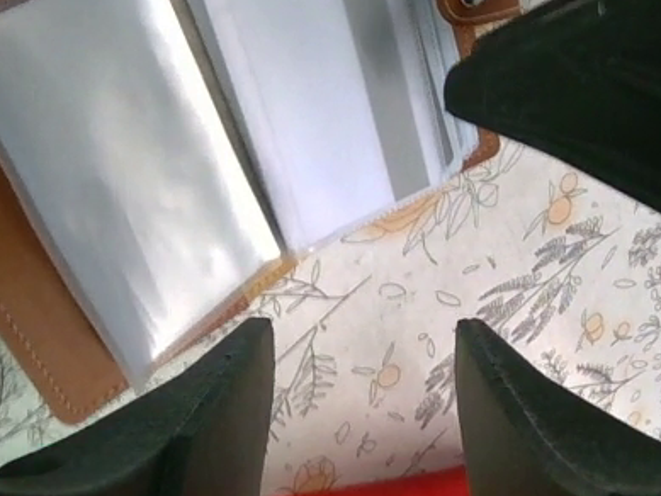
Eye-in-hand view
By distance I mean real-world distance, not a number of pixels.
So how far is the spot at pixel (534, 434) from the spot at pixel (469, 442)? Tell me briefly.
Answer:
About 3.8 cm.
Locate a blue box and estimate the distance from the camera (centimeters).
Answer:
No blue box in view, so I can't say.
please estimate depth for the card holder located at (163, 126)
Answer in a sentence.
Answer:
The card holder located at (163, 126) sits about 18.0 cm away.
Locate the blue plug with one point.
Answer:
I can't tell, because I don't see any blue plug.
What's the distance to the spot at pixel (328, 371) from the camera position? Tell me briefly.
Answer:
About 25.0 cm.
